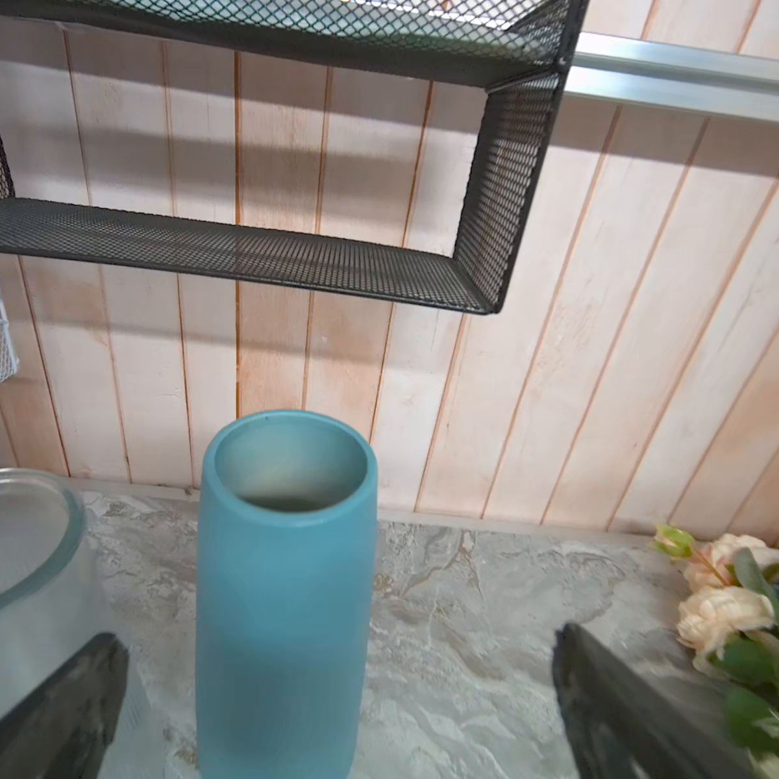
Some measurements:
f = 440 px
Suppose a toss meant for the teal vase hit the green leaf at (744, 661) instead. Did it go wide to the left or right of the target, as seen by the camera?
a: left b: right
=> b
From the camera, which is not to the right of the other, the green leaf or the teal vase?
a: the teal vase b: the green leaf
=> a
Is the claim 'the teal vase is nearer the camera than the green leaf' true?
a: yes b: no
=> a
